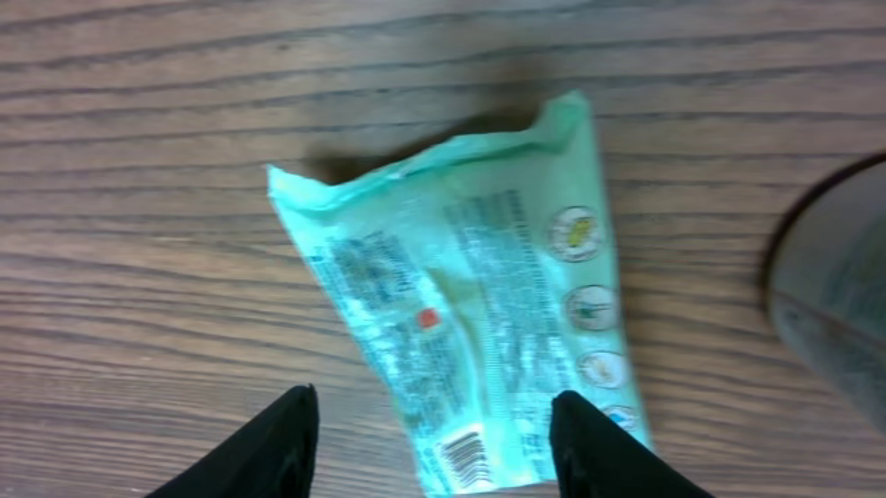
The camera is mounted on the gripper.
how much do we shift the wrist sideways to center the fingers on the pale blue crinkled packet
Measure in mm. That's 4 millimeters right.
Homework: given the wrist camera view, must the robot's hand move up or down to point directly at the pale blue crinkled packet? Go up.
How far forward must the end effector still travel before its fingertips draw even with the pale blue crinkled packet (mm)? The pale blue crinkled packet is 30 millimeters ahead.
